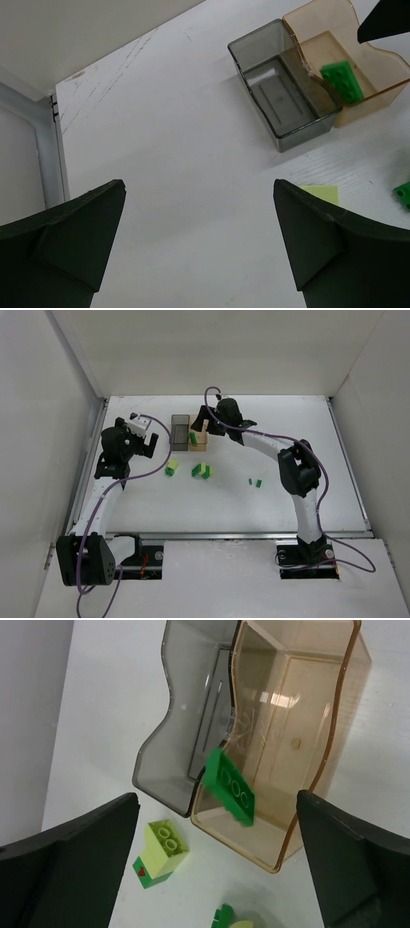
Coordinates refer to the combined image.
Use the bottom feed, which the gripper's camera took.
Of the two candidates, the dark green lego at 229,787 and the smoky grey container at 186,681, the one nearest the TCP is the dark green lego.
